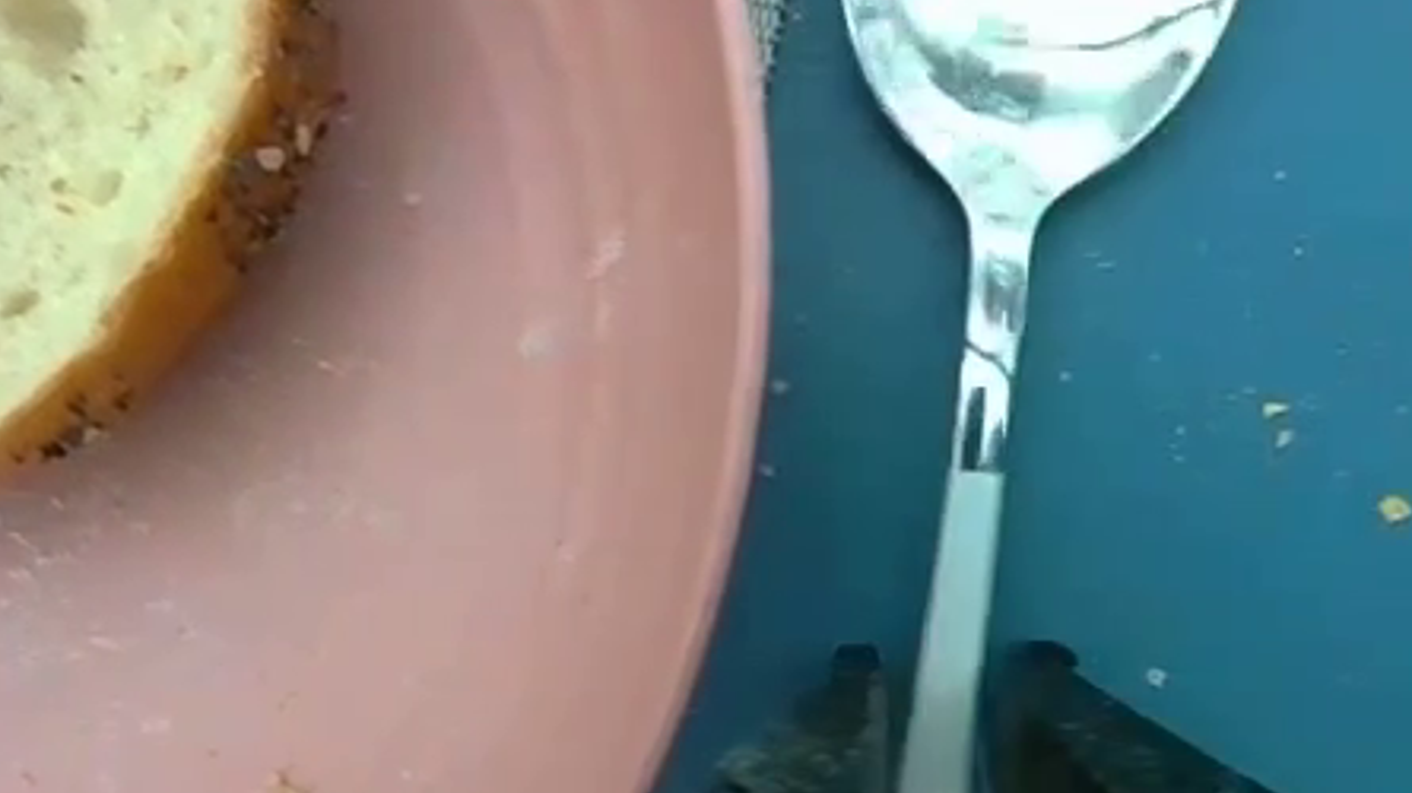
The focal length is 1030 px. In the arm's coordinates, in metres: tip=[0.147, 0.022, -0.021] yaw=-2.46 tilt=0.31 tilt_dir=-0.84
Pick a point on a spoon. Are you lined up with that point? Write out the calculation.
Spoon: pixel (1032, 58)
Going straight down, the gripper lands at: (930, 680)
Gap right in the picture ≈ 0.010 m
Gap up in the picture ≈ 0.064 m
Picture right, in the arm's axes = (cos(yaw), sin(yaw)) = (cos(-2.46), sin(-2.46)) = (-0.777, -0.630)
Picture up, in the arm's axes = (-sin(yaw), cos(yaw)) = (0.630, -0.777)
Move = gap right * picture right + gap up * picture up = 0.010 * (-0.777, -0.630) + 0.064 * (0.630, -0.777) = (0.033, -0.056) m
Goal = tip + move = (0.147, 0.022) + (0.033, -0.056) = (0.180, -0.034) m
Distance to move = sqrt(0.033^2 + (-0.056)^2) = 0.065 m
Lined up (within 0.02 m)? 0.065 >= 0.02, so no
